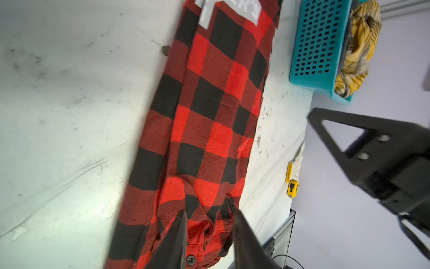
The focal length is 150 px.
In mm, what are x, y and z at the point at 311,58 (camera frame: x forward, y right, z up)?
(350, 232, 162)

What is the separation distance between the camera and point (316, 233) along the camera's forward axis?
627mm

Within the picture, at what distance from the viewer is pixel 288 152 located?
50.2cm

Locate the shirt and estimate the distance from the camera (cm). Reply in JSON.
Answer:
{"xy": [209, 116], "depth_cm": 20.2}

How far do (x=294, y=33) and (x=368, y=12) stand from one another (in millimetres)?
224

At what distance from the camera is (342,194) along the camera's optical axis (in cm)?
56.4

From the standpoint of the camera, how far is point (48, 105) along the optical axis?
12.0 cm

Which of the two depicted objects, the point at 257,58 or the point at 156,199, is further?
the point at 257,58

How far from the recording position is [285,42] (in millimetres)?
358

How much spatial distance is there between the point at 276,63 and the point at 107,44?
0.33 meters

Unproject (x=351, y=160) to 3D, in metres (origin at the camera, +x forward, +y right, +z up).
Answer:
(0.156, 0.145, -0.027)

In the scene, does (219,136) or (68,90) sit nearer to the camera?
(68,90)

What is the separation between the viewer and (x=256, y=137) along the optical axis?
347mm

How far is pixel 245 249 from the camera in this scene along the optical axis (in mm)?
65

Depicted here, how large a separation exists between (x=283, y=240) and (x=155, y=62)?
767 mm

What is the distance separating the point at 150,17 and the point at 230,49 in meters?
0.10

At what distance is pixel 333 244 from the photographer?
58.8 centimetres

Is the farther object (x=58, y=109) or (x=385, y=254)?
(x=385, y=254)
